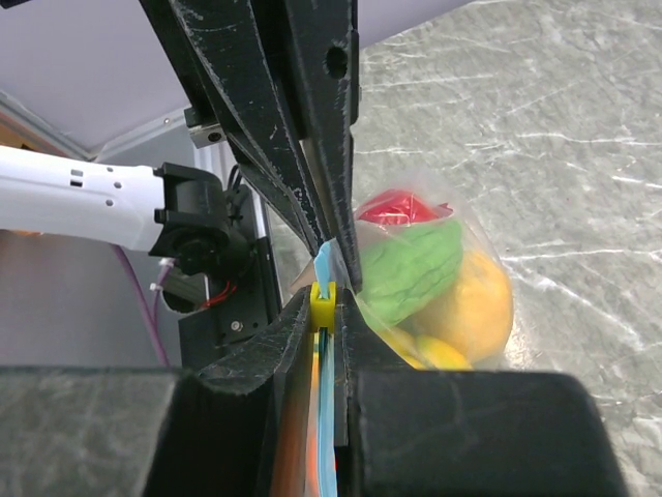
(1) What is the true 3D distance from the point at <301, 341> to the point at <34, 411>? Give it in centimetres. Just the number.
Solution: 6.8
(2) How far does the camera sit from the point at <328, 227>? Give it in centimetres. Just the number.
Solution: 14.7
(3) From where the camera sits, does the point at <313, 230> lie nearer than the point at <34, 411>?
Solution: no
